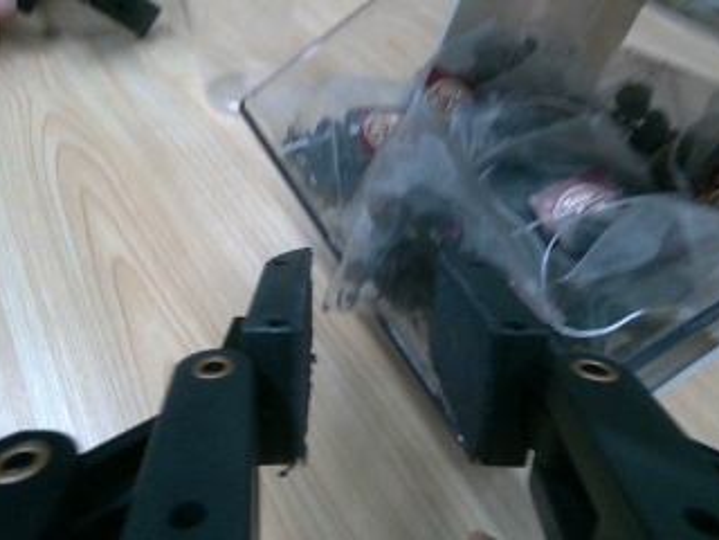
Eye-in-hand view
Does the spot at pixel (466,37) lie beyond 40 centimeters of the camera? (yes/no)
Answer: no
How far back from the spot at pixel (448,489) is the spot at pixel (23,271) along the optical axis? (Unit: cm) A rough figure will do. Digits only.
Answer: 3
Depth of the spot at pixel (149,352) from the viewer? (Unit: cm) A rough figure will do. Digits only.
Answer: 18
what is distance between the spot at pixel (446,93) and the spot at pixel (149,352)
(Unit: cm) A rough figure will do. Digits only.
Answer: 14
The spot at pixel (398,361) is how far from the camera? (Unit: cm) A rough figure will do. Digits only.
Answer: 19
